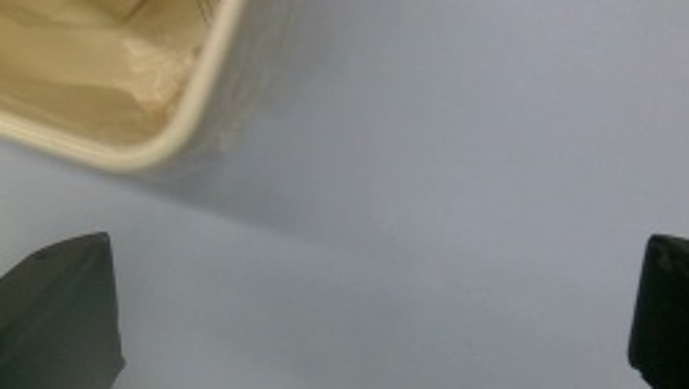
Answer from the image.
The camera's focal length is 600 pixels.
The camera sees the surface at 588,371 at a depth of 37.4 cm.
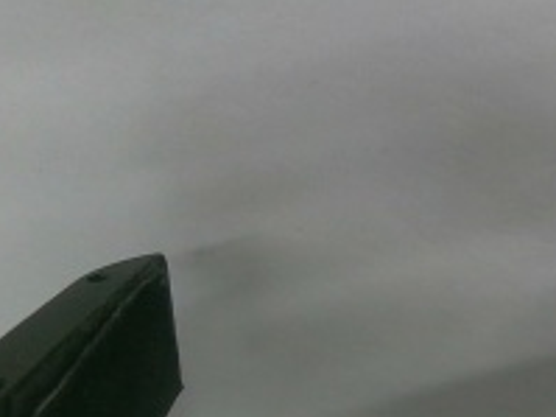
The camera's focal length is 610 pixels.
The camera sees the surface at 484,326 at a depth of 12.2 cm.
